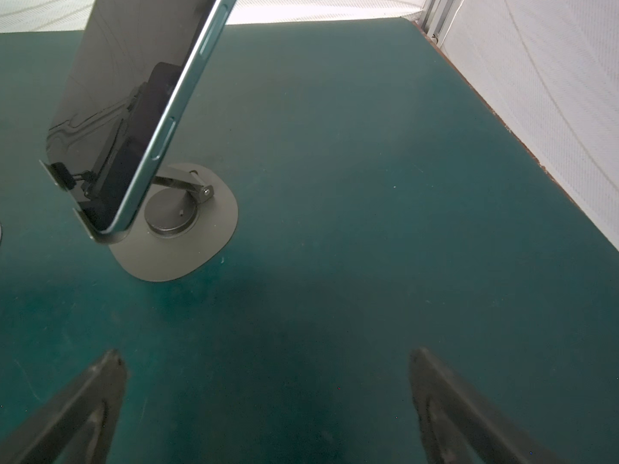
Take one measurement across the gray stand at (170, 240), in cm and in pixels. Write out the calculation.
Actual size ≈ 8.3 cm
Endpoints: (143, 280), (216, 175)
Size in pixels = √((216 - 143)² + (280 - 175)²) = 128 px
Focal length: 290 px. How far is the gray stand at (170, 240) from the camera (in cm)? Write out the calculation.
Distance from the camera = focal length × actual size / size in pixels = 290 × 8.3 / 128 = 18.8 cm
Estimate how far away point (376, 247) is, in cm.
18.5
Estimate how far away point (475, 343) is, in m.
0.154
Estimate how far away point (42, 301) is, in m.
0.161
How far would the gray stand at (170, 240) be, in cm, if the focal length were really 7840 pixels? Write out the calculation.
Distance from the camera = focal length × actual size / size in pixels = 7840 × 8.3 / 128 = 508.4 cm
